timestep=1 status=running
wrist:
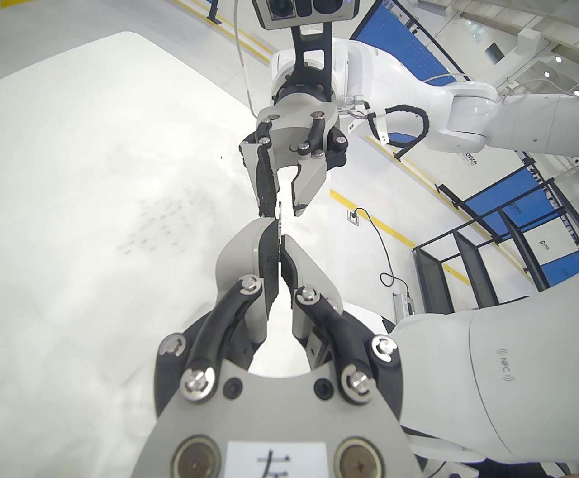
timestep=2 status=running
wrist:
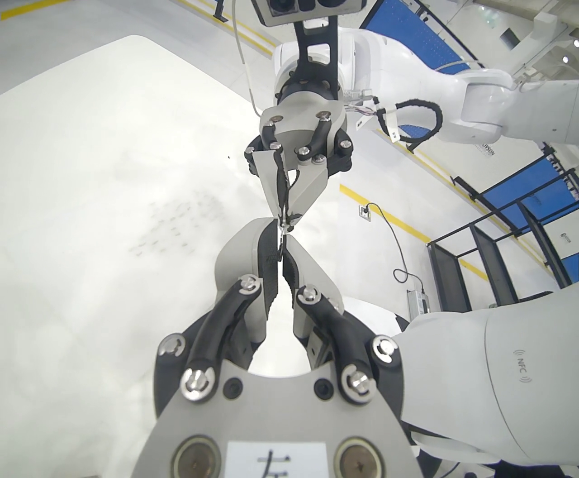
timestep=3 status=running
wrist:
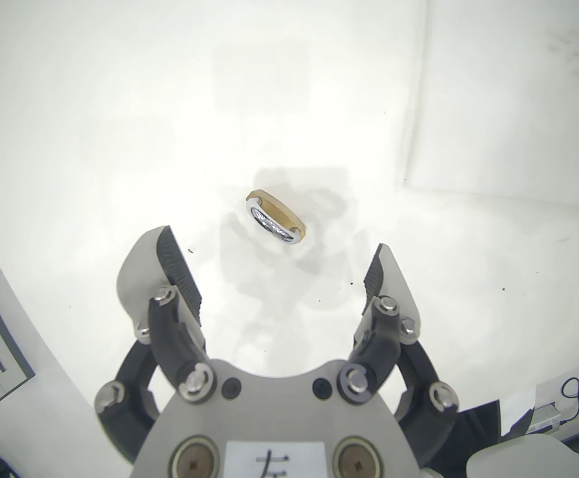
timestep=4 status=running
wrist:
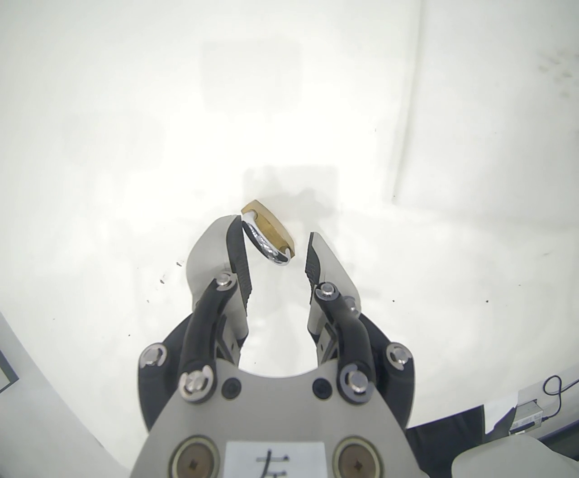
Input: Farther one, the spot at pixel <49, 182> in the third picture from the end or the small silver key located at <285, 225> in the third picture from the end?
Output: the spot at pixel <49, 182> in the third picture from the end
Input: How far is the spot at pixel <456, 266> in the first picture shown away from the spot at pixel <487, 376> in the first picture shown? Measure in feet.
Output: 9.3 feet
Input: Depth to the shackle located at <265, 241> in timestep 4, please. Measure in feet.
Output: 0.4 feet
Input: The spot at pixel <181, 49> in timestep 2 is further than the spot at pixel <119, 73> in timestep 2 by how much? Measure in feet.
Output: 4.1 feet
